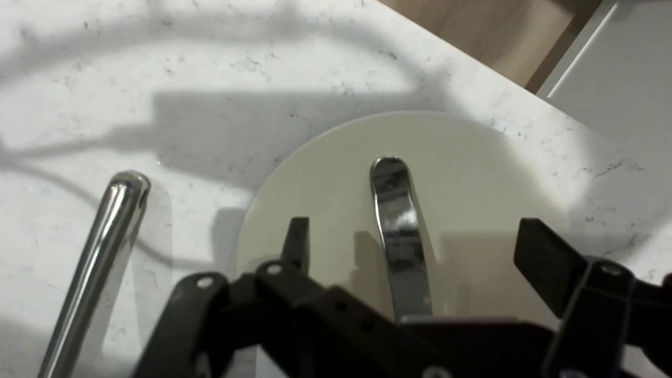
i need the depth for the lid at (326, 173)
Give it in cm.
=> 21.0 cm
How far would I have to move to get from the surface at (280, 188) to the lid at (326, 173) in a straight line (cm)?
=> 2.6 cm
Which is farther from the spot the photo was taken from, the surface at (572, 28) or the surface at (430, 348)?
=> The surface at (572, 28)
